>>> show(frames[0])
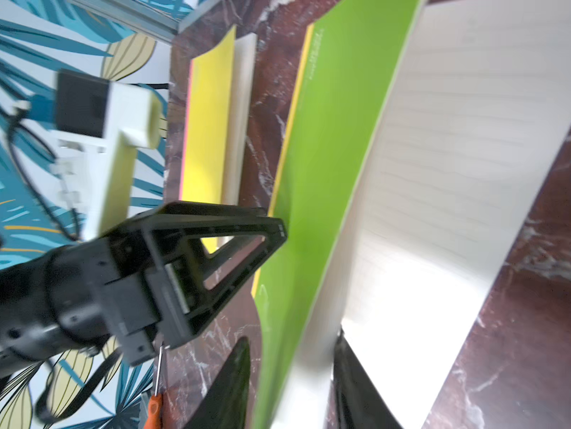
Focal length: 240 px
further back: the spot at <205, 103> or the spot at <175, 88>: The spot at <175, 88>.
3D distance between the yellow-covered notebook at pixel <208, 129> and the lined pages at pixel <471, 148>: 10.2 inches.
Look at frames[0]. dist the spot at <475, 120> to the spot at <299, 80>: 4.7 inches.
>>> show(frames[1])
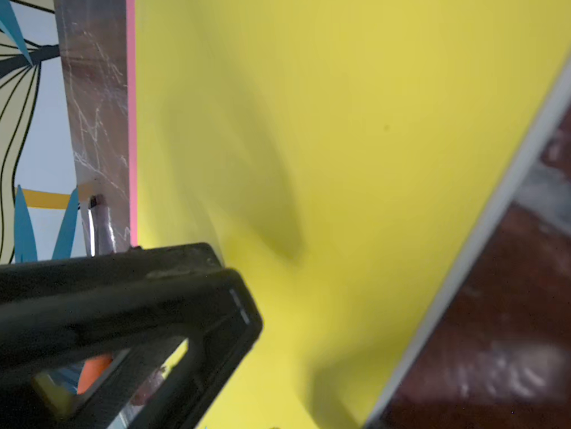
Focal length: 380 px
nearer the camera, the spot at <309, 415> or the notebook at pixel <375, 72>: The notebook at pixel <375, 72>.
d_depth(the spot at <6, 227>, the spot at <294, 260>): 10.3 inches.
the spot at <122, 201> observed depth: 8.9 inches.
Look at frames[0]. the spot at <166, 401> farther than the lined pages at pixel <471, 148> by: 13.2 inches.
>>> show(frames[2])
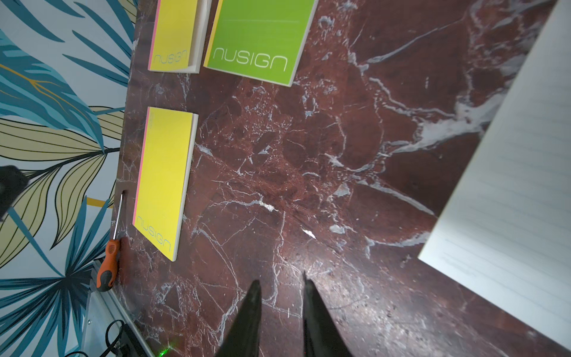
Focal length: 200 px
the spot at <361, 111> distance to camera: 6.6 inches.
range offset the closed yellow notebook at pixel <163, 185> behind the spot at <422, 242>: 7.3 inches.
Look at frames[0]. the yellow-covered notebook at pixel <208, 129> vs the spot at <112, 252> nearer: The spot at <112, 252>.
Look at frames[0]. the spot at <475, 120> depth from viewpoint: 4.2 inches.
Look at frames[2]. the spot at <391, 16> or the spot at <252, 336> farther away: The spot at <391, 16>.
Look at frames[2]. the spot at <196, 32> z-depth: 11.1 inches.
